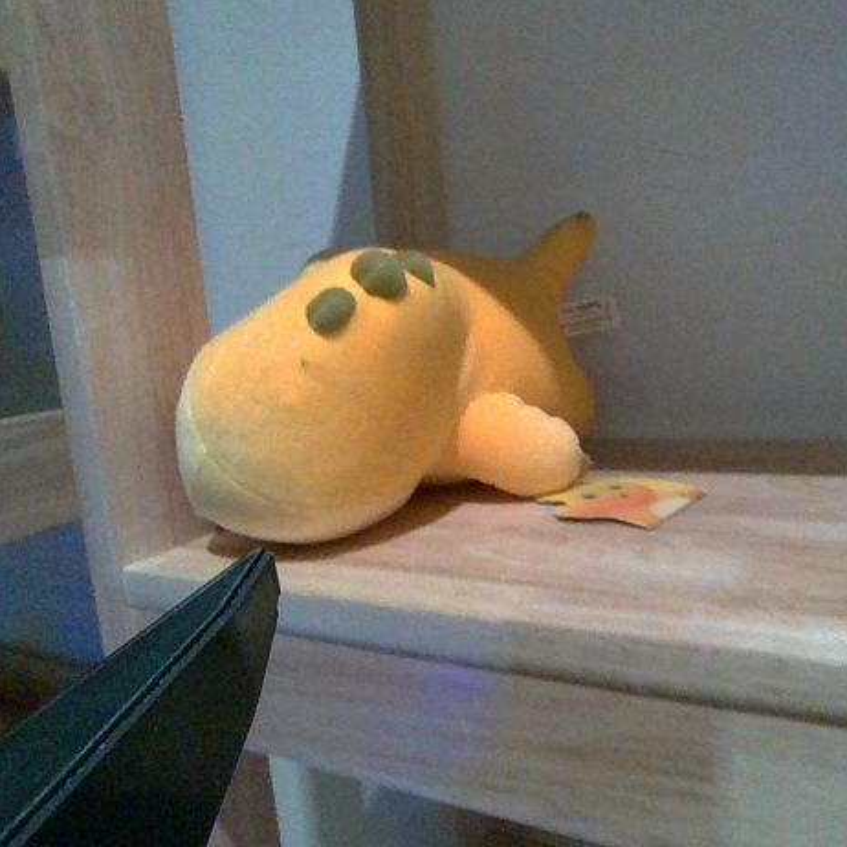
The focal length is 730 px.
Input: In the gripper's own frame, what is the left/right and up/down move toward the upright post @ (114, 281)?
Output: 18.0 centimeters left / 3.3 centimeters down.
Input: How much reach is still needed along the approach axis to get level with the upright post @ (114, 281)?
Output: About 21.2 centimeters.
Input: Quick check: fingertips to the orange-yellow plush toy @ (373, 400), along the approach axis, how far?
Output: About 17.2 centimeters.
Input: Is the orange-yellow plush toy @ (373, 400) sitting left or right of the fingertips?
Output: Left.
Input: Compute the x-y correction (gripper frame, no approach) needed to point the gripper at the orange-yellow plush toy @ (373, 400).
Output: 6.8 centimeters left / 6.7 centimeters down.
